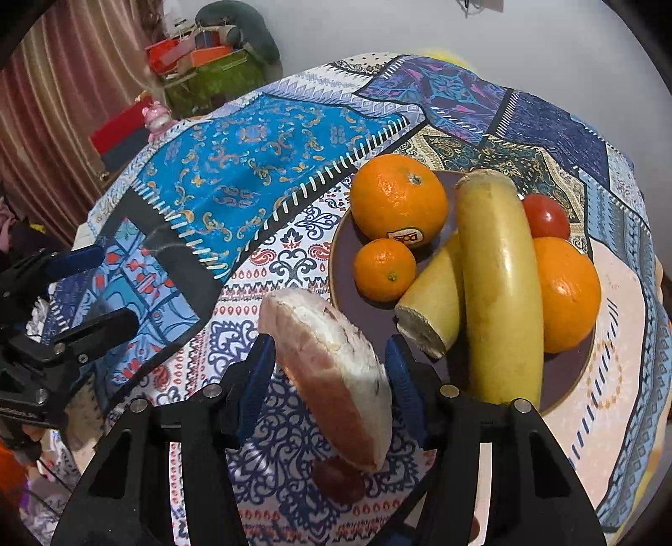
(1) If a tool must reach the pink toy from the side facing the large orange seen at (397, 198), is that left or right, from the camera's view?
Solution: right
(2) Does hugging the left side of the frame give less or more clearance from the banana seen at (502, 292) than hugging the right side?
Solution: more
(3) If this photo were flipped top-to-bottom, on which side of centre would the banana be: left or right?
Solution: right
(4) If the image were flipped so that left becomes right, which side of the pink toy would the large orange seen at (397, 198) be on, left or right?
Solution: left
